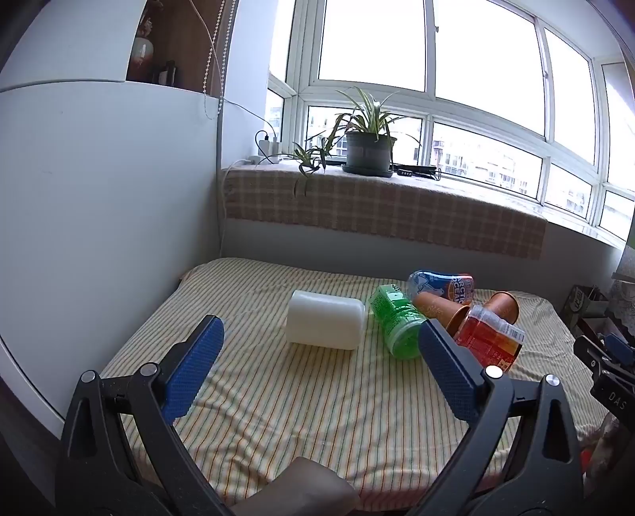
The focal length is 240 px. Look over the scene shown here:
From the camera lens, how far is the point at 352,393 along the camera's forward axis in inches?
9.86

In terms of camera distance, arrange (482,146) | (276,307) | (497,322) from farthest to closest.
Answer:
1. (482,146)
2. (276,307)
3. (497,322)

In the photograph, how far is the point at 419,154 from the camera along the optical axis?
116.5 cm

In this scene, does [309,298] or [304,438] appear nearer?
[304,438]

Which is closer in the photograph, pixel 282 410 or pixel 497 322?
pixel 282 410

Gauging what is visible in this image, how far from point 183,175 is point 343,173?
38.3 cm

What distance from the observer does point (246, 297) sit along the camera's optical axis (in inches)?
16.06

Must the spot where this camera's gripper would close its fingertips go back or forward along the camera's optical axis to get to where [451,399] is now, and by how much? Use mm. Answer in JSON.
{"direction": "back", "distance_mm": 65}

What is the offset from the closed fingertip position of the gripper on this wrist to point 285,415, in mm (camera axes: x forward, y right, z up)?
(87, -34, -140)

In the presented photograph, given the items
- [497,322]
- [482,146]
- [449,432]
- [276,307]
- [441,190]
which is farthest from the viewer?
[482,146]

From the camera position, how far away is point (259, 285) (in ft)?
1.476

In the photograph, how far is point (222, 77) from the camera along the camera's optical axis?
17.90 inches

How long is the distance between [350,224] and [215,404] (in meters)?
0.473

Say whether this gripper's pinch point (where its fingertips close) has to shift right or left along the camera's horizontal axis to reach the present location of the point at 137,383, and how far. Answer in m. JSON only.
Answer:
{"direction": "left", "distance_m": 0.056}

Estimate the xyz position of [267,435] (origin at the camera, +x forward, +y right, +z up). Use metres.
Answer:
(0.192, -0.052, -0.185)

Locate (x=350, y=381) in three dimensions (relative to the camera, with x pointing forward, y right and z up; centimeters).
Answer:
(26.7, 3.9, -15.8)

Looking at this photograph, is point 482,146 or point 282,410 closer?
point 282,410

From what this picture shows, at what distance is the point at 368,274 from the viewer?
614mm

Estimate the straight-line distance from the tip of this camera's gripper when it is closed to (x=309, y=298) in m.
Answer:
0.179

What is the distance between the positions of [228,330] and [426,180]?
704 millimetres

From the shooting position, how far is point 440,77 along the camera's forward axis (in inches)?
38.03

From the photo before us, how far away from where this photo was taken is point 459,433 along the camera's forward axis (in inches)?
7.24

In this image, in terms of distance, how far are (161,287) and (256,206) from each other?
306mm

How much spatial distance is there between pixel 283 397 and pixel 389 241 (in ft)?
1.448

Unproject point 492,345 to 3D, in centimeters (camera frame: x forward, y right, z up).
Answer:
(23.5, 21.9, -11.9)

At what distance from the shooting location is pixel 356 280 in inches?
19.32

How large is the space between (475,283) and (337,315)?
0.497m
